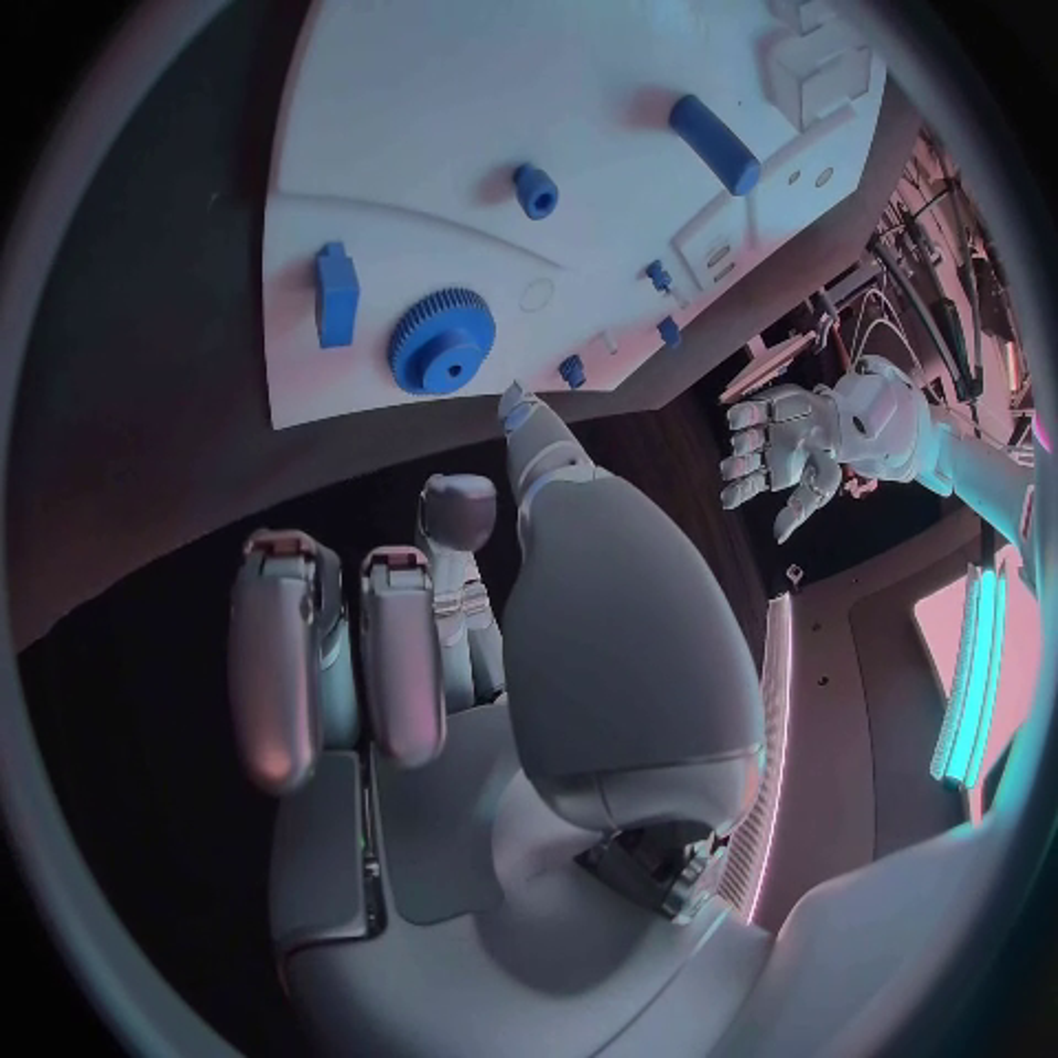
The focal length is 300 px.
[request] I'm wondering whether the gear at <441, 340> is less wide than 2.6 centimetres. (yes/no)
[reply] No.
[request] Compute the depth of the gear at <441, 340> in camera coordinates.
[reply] 0.131 metres.
